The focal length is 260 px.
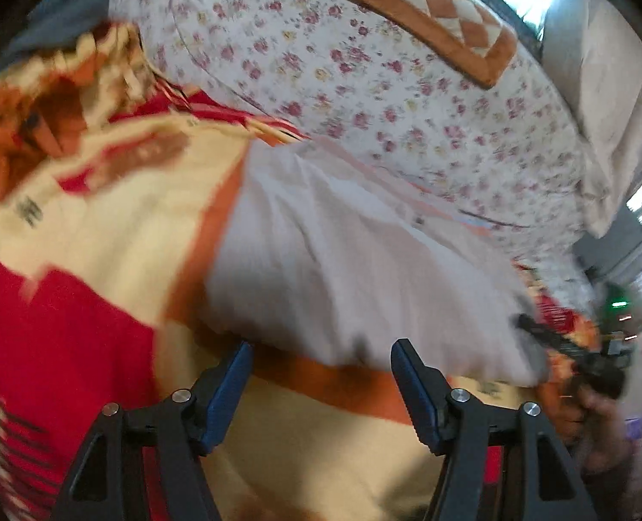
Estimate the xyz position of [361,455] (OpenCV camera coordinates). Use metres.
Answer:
(0.024, 0.116, 0.123)

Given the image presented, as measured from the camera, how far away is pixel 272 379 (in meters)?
0.131

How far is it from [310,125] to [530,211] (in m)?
0.607

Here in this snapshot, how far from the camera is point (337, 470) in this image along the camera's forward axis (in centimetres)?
11.3

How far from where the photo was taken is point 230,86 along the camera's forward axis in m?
0.344

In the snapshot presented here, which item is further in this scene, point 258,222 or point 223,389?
point 258,222

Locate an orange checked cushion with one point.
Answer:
(442,26)

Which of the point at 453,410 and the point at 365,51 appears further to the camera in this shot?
the point at 365,51

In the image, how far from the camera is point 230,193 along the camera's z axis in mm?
213

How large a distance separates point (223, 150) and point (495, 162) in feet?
1.901

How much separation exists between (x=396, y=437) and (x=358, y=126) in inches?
17.13

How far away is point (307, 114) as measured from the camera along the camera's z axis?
385mm

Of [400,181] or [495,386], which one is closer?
[495,386]

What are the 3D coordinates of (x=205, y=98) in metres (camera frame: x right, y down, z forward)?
(-0.188, -0.268, 0.339)

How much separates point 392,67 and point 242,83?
26.8cm

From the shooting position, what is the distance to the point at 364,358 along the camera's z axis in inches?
5.65

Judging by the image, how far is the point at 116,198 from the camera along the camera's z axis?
13.3cm

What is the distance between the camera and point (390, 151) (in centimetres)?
42.8
